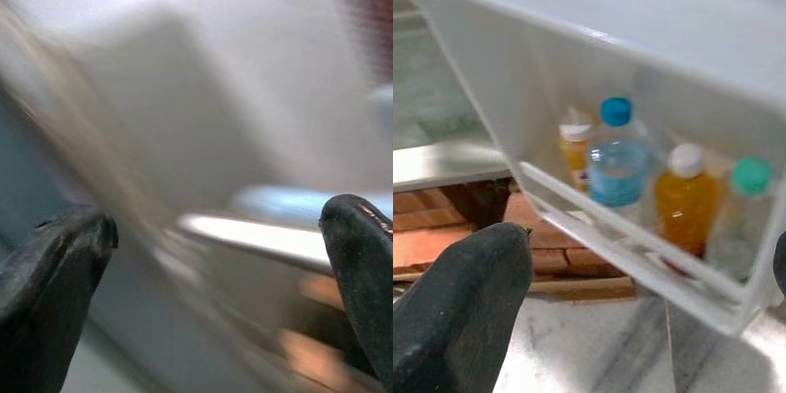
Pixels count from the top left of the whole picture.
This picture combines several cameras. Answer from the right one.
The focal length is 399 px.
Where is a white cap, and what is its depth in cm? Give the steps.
Position in the image: (686, 160)
Opposite edges: (686, 143), (686, 178)
Size in the image = 178 - 143 = 35 px
True size ~ 3.2 cm
Depth = focal length * true size / size in the image = 399 * 3.2 / 35 = 36.5 cm
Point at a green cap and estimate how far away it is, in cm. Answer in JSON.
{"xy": [752, 175], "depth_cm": 32.4}
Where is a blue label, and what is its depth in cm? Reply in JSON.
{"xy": [616, 189], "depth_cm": 42.4}
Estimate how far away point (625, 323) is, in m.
0.779
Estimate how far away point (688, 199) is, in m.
0.380
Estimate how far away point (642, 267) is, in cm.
48.5
